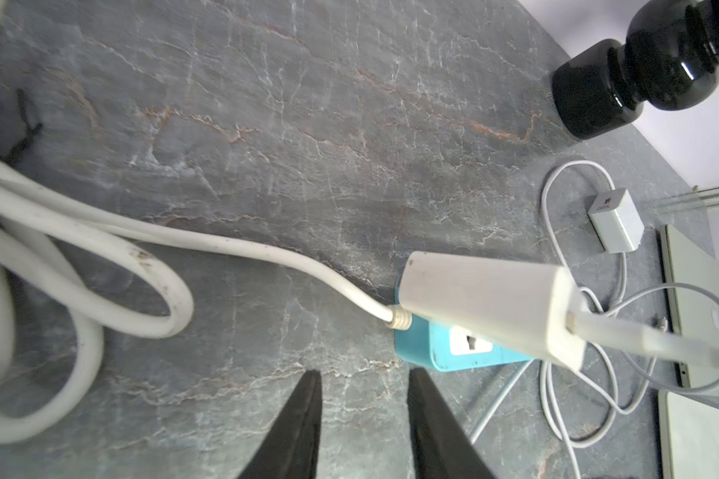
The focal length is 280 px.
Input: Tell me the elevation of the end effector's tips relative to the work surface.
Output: 57 mm
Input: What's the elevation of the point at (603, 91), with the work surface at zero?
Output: 43 mm
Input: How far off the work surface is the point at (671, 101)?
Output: 82 mm
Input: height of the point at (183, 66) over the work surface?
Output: 0 mm
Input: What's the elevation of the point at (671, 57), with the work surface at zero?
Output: 92 mm
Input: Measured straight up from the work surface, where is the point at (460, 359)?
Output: 31 mm
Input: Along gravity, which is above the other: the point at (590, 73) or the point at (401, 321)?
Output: The point at (590, 73)
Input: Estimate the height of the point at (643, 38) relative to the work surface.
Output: 80 mm
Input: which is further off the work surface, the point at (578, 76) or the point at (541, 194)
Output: The point at (578, 76)
